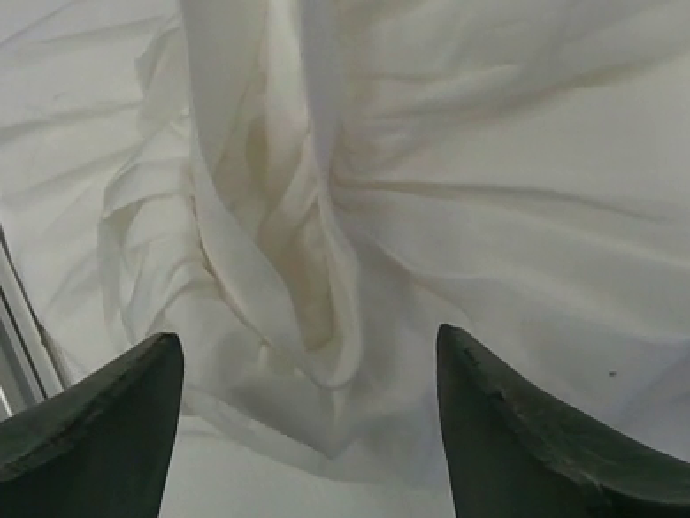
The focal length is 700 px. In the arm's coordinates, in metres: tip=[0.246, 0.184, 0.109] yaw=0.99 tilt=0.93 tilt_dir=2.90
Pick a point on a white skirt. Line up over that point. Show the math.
White skirt: at (531, 87)
Going straight down, the gripper lands at: (410, 313)
Offset right in the image ≈ 0.035 m
Offset up in the image ≈ 0.066 m
Image right, in the arm's axes = (cos(yaw), sin(yaw)) = (cos(0.99), sin(0.99)) = (0.549, 0.836)
Image up, in the arm's axes = (-sin(yaw), cos(yaw)) = (-0.836, 0.549)
Move = offset right * image right + offset up * image up = 0.035 * (0.549, 0.836) + 0.066 * (-0.836, 0.549) = (-0.036, 0.065) m
New position = tip + move = (0.246, 0.184) + (-0.036, 0.065) = (0.210, 0.249) m
Length of the move = sqrt((-0.036)^2 + 0.065^2) = 0.074 m
Lined up before the move (within 0.02 m)? 0.074 >= 0.02, so no
